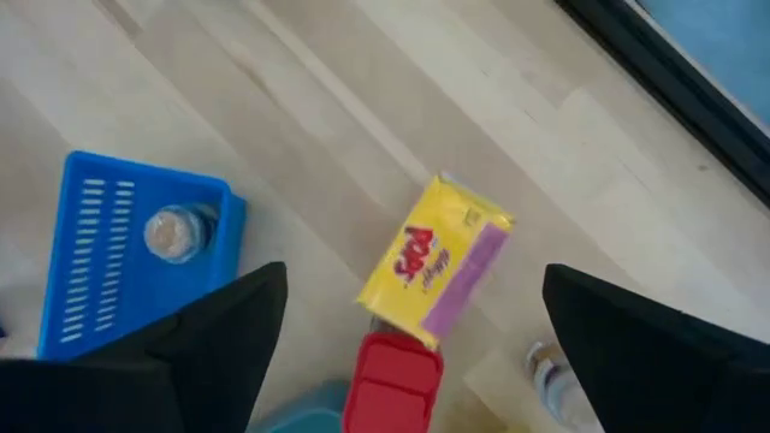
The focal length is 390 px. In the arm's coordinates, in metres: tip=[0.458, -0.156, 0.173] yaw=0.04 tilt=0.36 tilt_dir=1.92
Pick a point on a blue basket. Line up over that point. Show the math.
Blue basket: pixel (116, 288)
Going straight down, the gripper lands at: (423, 255)
Error right in the picture ≈ -0.240 m
Error up in the picture ≈ -0.043 m
Picture right, in the arm's axes = (cos(yaw), sin(yaw)) = (cos(0.04), sin(0.04)) = (0.999, 0.040)
Picture up, in the arm's axes = (-sin(yaw), cos(yaw)) = (-0.040, 0.999)
Move = error right × picture right + error up × picture up = -0.240 × (0.999, 0.040) + (-0.043) × (-0.040, 0.999) = (-0.238, -0.053) m
New position = tip + move = (0.458, -0.156) + (-0.238, -0.053) = (0.220, -0.209) m
Distance to move = √((-0.238)² + (-0.053)²) = 0.244 m
Lined up to begin with (within 0.02 m)? 0.244 ≥ 0.02, so no
